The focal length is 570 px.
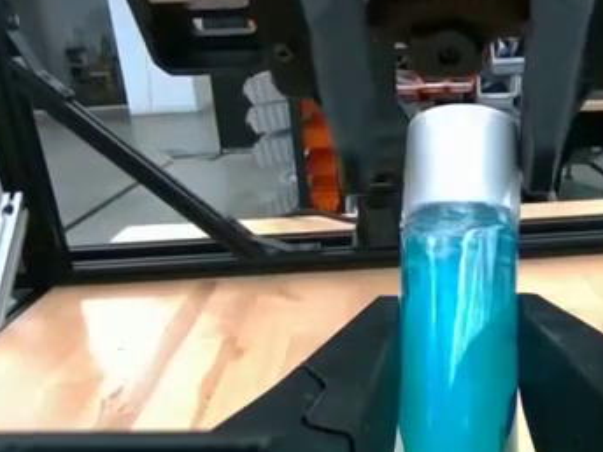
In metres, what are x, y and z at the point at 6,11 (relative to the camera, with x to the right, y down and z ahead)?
(-0.272, -0.202, 0.580)

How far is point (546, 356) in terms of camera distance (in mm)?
81

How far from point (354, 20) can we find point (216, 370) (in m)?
0.39

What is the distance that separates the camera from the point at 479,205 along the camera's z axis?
9.5cm

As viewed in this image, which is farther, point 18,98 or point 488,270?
point 18,98

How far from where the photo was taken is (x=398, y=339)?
91 mm

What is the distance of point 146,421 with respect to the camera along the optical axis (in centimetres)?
41.4

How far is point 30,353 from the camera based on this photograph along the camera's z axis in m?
0.53

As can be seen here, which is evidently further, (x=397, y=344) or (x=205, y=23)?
(x=205, y=23)

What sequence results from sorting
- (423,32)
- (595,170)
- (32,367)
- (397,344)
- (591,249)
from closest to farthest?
(397,344) < (423,32) < (32,367) < (591,249) < (595,170)

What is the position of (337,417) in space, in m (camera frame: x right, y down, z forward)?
(0.004, 0.021, 0.061)

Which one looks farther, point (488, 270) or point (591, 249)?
point (591, 249)

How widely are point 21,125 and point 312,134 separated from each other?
7.010ft

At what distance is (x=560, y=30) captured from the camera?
0.10 m

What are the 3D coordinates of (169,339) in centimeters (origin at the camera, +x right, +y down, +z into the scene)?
(-11.2, 9.9, 52.1)

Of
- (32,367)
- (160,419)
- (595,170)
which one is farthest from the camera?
(595,170)

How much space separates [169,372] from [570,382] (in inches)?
16.96

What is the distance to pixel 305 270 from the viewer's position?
615 millimetres

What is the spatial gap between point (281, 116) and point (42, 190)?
6.976 feet

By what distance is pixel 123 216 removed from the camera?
344.7 cm

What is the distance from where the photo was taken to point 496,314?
9.0cm

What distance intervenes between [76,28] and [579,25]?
5.45 m

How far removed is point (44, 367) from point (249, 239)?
219 millimetres
